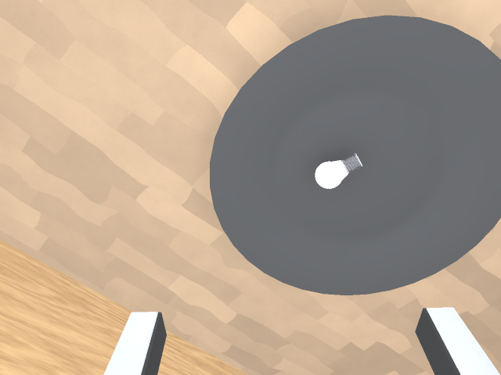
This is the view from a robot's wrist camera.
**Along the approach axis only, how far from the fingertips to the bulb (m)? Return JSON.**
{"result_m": 0.156}

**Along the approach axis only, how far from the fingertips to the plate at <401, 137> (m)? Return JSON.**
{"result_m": 0.174}

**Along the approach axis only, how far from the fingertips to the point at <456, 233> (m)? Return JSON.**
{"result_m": 0.158}

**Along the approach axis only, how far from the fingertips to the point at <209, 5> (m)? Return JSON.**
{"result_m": 0.185}

